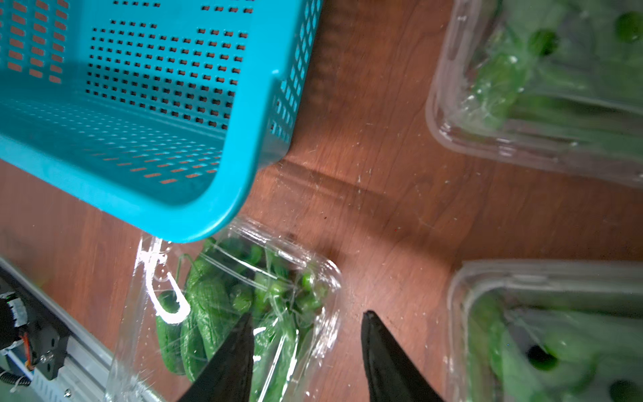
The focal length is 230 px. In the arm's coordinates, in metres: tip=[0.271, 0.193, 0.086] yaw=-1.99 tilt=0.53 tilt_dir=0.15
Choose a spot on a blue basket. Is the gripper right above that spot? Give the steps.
Blue basket: at (150, 95)
Where the gripper would land: (345, 269)
Gap right in the image ≈ -0.188 m
Gap up in the image ≈ 0.139 m
Image right, in the arm's axes = (cos(yaw), sin(yaw)) = (cos(-1.99), sin(-1.99)) = (-0.407, -0.913)
Image up, in the arm's axes = (-sin(yaw), cos(yaw)) = (0.913, -0.407)
Move = gap right × image right + gap up × image up = -0.188 × (-0.407, -0.913) + 0.139 × (0.913, -0.407) = (0.203, 0.115) m
New position = tip + move = (0.271, 0.193) + (0.203, 0.115) = (0.474, 0.308) m
Distance to move = √(0.203² + 0.115²) = 0.233 m
Lined up (within 0.02 m)? 0.233 ≥ 0.02, so no
